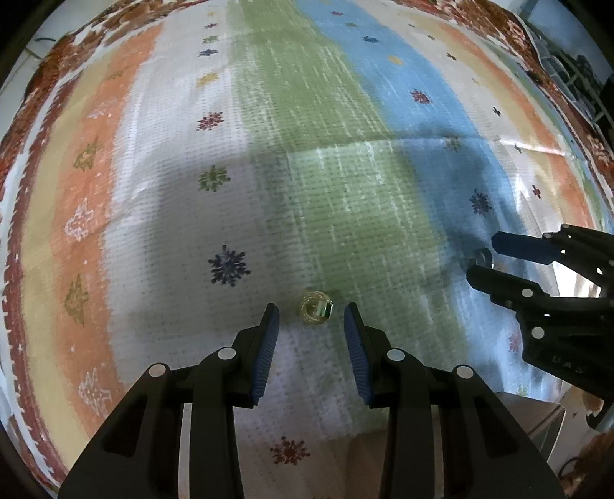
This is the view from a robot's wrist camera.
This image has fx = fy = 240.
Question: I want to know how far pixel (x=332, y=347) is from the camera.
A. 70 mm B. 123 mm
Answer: B.

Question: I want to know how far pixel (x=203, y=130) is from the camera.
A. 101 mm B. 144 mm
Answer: B.

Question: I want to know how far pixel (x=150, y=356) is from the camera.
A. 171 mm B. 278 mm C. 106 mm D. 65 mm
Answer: C.

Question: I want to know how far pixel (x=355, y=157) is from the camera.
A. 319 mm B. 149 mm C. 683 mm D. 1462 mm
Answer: B.

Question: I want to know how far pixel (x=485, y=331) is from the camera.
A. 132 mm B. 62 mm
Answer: A.

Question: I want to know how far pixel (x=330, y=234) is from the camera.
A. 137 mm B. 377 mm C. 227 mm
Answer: A.

